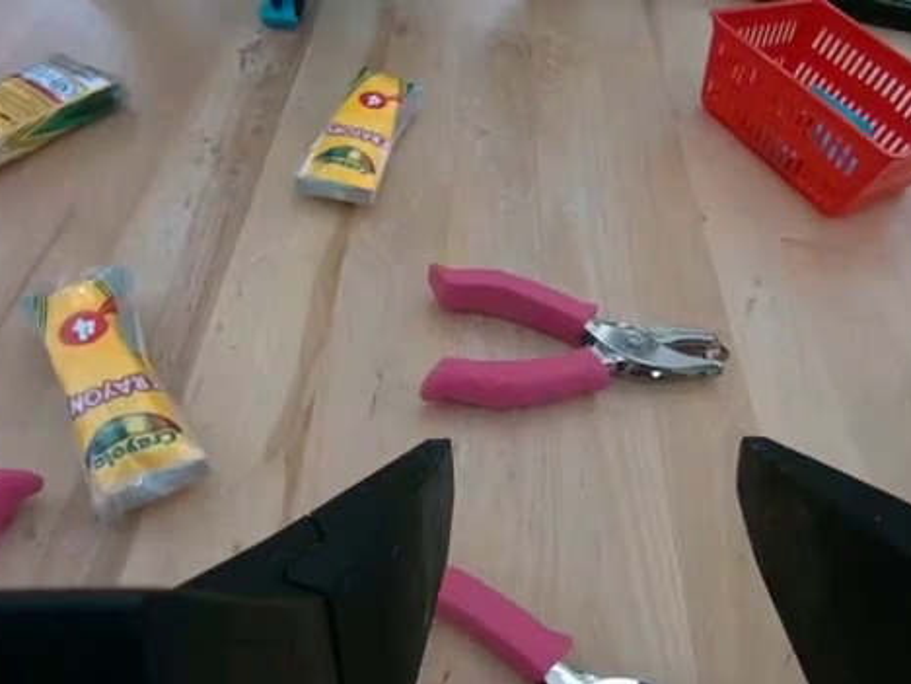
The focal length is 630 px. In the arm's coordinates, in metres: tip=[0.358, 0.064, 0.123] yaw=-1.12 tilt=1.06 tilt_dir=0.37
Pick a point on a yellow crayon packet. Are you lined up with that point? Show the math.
Yellow crayon packet: pixel (145, 456)
Spot straight below the gripper: (517, 642)
Gap right in the image: about -0.119 m
Gap up in the image: about 0.044 m
Image right, in the arm's axes = (cos(yaw), sin(yaw)) = (cos(-1.12), sin(-1.12)) = (0.436, -0.900)
Image up, in the arm's axes = (-sin(yaw), cos(yaw)) = (0.900, 0.436)
Move = gap right * image right + gap up * image up = -0.119 * (0.436, -0.900) + 0.044 * (0.900, 0.436) = (-0.012, 0.126) m
Target = tip + move = (0.358, 0.064) + (-0.012, 0.126) = (0.346, 0.190) m
Length of the move = sqrt((-0.012)^2 + 0.126^2) = 0.127 m
Lined up (within 0.02 m)? 0.127 >= 0.02, so no
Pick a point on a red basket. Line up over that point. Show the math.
Red basket: pixel (775, 84)
Spot straight below the gripper: (517, 642)
Gap right in the image: about 0.140 m
Gap up in the image: about 0.303 m
Image right, in the arm's axes = (cos(yaw), sin(yaw)) = (cos(-1.12), sin(-1.12)) = (0.436, -0.900)
Image up, in the arm's axes = (-sin(yaw), cos(yaw)) = (0.900, 0.436)
Move = gap right * image right + gap up * image up = 0.140 * (0.436, -0.900) + 0.303 * (0.900, 0.436) = (0.334, 0.006) m
Target = tip + move = (0.358, 0.064) + (0.334, 0.006) = (0.692, 0.070) m
Length of the move = sqrt(0.334^2 + 0.006^2) = 0.334 m
Lined up before the move (within 0.02 m)? 0.334 >= 0.02, so no
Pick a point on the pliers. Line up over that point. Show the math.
Pliers: pixel (637, 351)
Spot straight below the gripper: (517, 642)
Gap right in the image: about 0.049 m
Gap up in the image: about 0.119 m
Image right, in the arm's axes = (cos(yaw), sin(yaw)) = (cos(-1.12), sin(-1.12)) = (0.436, -0.900)
Image up, in the arm's axes = (-sin(yaw), cos(yaw)) = (0.900, 0.436)
Move = gap right * image right + gap up * image up = 0.049 * (0.436, -0.900) + 0.119 * (0.900, 0.436) = (0.128, 0.008) m
Target = tip + move = (0.358, 0.064) + (0.128, 0.008) = (0.486, 0.072) m
Length of the move = sqrt(0.128^2 + 0.008^2) = 0.128 m
Lined up before the move (within 0.02 m)? 0.128 >= 0.02, so no
